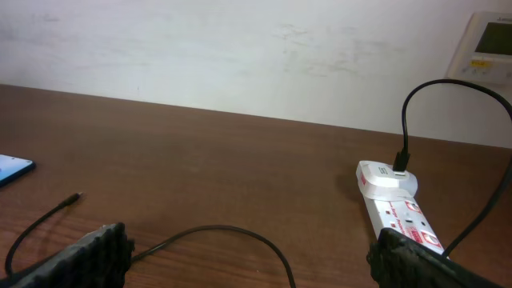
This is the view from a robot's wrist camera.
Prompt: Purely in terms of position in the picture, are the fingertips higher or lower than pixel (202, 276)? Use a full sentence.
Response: In the picture, the fingertips appear higher than pixel (202, 276).

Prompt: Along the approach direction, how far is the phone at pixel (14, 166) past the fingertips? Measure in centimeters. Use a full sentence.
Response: The phone at pixel (14, 166) lies ahead of the gripper tips, along the gripper axis, by 25.3 centimeters.

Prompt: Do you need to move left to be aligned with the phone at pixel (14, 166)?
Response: Yes.

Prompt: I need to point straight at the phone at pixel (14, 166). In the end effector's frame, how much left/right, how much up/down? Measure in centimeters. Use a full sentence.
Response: The alignment correction needed for the phone at pixel (14, 166) in the gripper frame is 35.1 centimeters to the left and 11.6 centimeters down.

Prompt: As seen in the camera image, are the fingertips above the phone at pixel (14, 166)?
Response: No.

